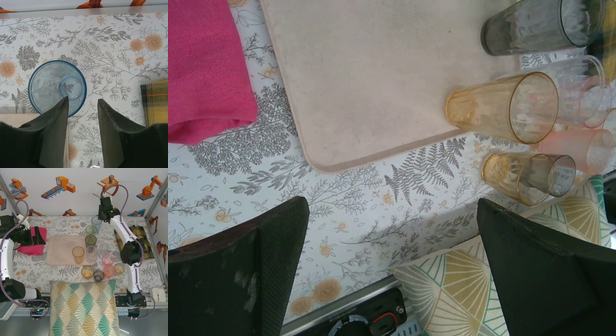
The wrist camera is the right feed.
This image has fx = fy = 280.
distance, fingertips to the bright pink folded cloth at pixel [203, 63]: 9.7 in
gripper approach offset of the pale pink-beige tray at pixel [378, 77]: 10.1 in
distance, fingertips to the patterned pillow at pixel [469, 294]: 11.5 in
the pale pink-beige tray at pixel [378, 77] left-right relation to gripper: left
